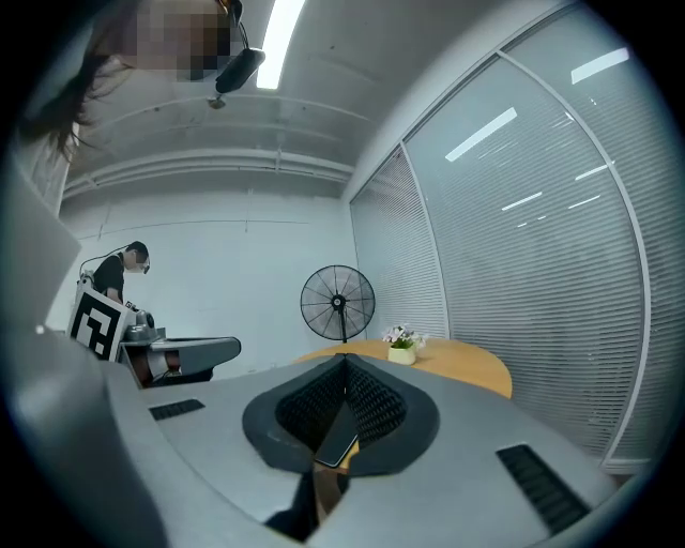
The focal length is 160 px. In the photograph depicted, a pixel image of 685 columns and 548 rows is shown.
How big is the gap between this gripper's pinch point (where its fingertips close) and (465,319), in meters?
1.080

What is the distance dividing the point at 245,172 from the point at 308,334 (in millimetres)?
2441

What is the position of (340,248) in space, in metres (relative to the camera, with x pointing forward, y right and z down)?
(2.246, -0.074, -0.340)

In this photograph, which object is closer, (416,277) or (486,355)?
(486,355)

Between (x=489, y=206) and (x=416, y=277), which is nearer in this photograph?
(x=489, y=206)

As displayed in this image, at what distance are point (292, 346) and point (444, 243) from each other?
6.082 ft

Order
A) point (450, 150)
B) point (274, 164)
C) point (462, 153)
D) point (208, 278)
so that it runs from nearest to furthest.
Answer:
1. point (462, 153)
2. point (450, 150)
3. point (208, 278)
4. point (274, 164)

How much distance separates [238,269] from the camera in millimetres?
1695

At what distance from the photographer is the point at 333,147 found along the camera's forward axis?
227.2cm

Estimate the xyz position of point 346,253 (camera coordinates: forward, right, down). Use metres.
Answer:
(2.143, 0.001, -0.267)

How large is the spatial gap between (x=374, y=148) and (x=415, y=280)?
158.7 cm

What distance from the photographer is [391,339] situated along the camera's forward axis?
2.301ft

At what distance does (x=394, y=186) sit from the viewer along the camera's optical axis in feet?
4.578

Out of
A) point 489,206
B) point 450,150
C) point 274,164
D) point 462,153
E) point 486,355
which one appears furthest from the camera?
point 274,164

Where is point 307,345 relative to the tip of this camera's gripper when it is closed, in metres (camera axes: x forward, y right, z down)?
(1.730, -0.458, 0.818)

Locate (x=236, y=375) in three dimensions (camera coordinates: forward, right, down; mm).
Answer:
(1453, -1252, 1161)

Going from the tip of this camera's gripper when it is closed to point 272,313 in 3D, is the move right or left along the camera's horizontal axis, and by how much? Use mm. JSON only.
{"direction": "left", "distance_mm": 850}

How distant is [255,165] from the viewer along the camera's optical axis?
160.6cm

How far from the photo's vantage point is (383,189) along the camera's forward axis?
1541 millimetres

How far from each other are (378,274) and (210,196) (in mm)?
2398

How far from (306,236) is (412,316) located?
1.616m

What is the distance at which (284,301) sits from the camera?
1.835 metres

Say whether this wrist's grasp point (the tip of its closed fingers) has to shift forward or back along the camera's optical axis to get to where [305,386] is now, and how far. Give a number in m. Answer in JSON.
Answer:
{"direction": "back", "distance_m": 0.034}

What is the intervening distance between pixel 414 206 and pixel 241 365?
2377 millimetres

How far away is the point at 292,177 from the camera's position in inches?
87.64

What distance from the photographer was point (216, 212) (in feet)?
5.542

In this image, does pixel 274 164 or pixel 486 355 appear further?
pixel 274 164
